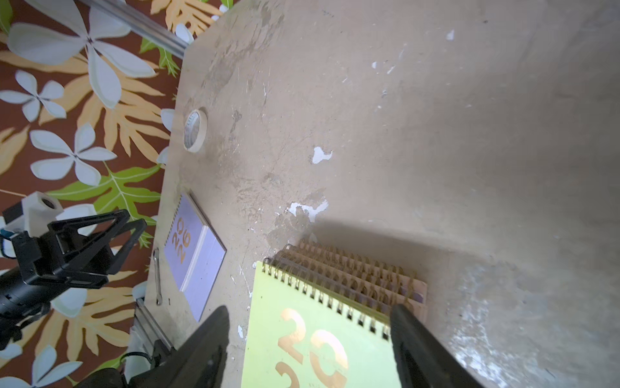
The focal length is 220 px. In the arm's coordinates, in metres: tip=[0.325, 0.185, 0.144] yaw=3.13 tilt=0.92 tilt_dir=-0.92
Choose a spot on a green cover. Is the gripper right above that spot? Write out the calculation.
Green cover: pixel (313, 349)
Going straight down, the gripper lands at: (388, 286)
Offset right in the picture ≈ -0.050 m
Offset up in the picture ≈ -0.045 m
Picture right, in the arm's axes = (cos(yaw), sin(yaw)) = (cos(3.13), sin(3.13)) = (-1.000, 0.012)
Picture up, in the arm's axes = (-sin(yaw), cos(yaw)) = (-0.012, -1.000)
Move = offset right · picture right + offset up · picture up = -0.050 · (-1.000, 0.012) + (-0.045) · (-0.012, -1.000) = (0.051, 0.044) m
New position = tip + move = (0.325, 0.185) + (0.051, 0.044) = (0.376, 0.229) m
Distance to move = √(0.051² + 0.044²) = 0.067 m
Lined up (within 0.02 m)? 0.067 ≥ 0.02, so no
